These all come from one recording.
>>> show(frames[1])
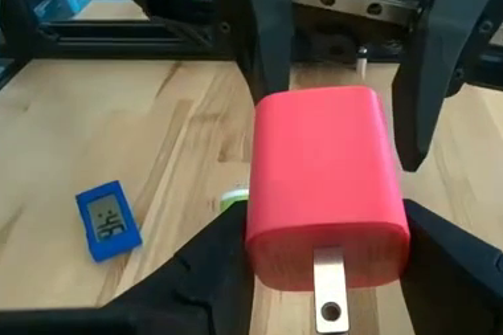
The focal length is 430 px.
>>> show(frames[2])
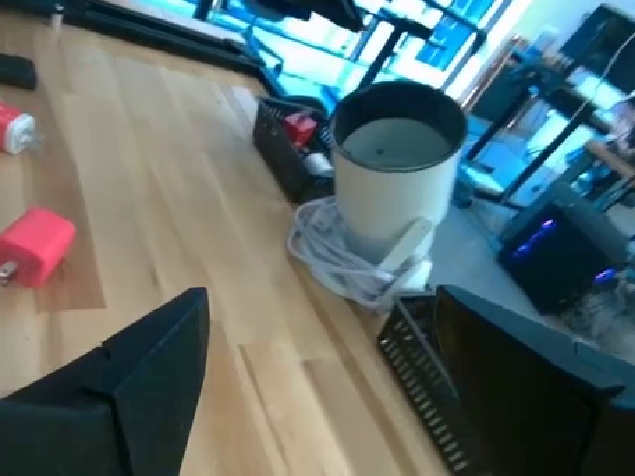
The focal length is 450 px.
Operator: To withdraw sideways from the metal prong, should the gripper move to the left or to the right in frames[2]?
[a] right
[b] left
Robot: a
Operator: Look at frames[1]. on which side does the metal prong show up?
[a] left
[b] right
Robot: b
